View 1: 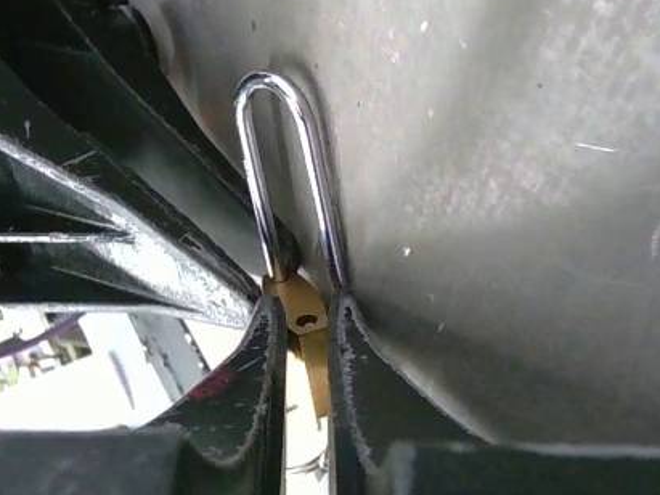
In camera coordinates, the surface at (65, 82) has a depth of 15.9 cm.
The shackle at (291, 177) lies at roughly 15.4 cm from the camera.
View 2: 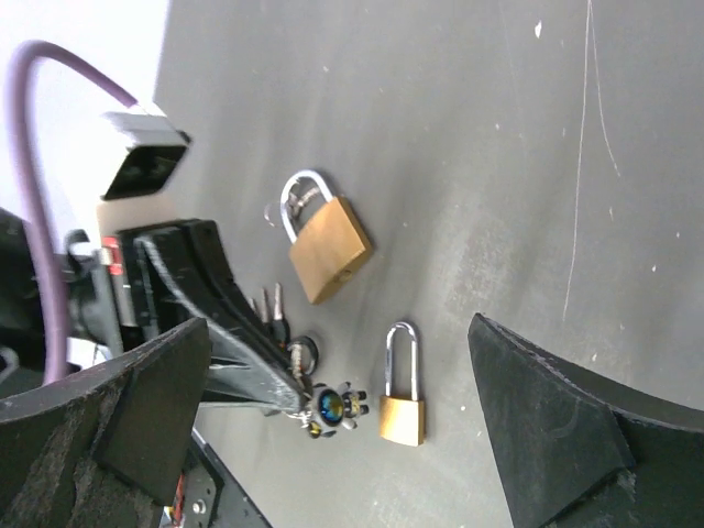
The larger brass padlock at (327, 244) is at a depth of 30.7 cm.
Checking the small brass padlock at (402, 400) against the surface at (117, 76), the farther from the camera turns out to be the surface at (117, 76).
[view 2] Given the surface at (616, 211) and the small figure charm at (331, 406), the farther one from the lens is the small figure charm at (331, 406).
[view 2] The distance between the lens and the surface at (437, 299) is 26.2 cm.
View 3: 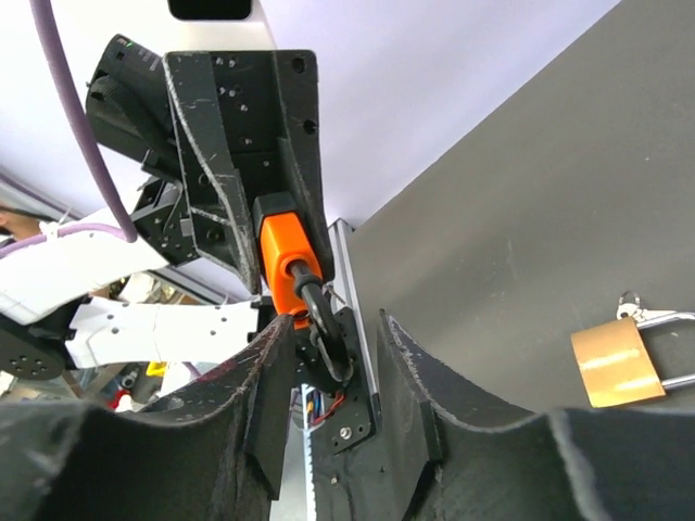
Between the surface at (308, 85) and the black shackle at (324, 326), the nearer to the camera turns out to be the black shackle at (324, 326).
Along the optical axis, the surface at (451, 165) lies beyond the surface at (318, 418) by 8.4 cm.
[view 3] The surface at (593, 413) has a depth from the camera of 3.5 cm.
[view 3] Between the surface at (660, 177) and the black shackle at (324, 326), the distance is 40.8 cm.
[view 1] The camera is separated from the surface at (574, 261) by 8.7 cm.
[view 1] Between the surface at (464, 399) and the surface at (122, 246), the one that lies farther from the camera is the surface at (122, 246).
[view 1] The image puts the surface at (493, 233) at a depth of 10.0 cm.
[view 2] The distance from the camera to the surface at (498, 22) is 24.1 cm.
